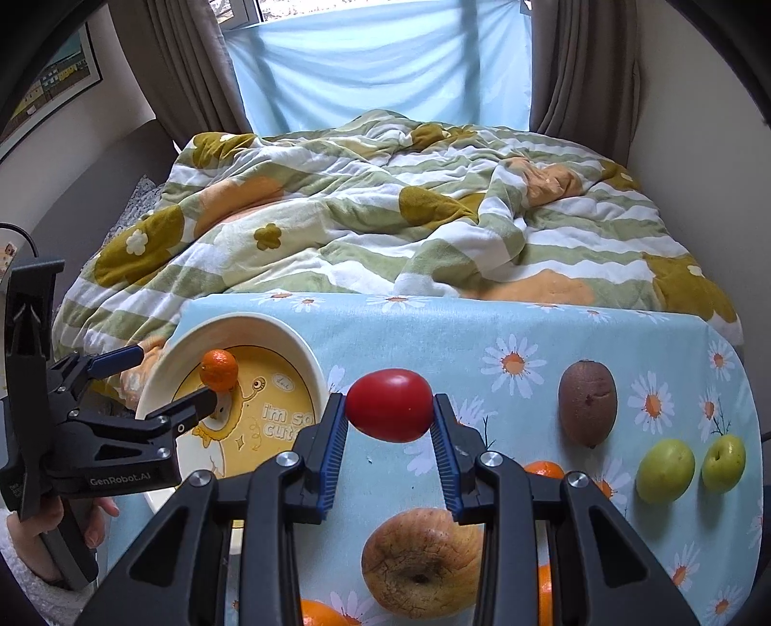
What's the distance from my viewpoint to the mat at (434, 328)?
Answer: Around 25.0cm.
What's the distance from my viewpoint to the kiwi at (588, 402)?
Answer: Around 16.2cm.
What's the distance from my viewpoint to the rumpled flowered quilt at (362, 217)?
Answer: Around 60.3cm.
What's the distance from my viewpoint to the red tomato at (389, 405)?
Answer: Around 10.6cm.
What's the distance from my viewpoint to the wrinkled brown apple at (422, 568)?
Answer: Around 10.7cm.
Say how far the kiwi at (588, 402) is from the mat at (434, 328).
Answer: 14.0cm or so.
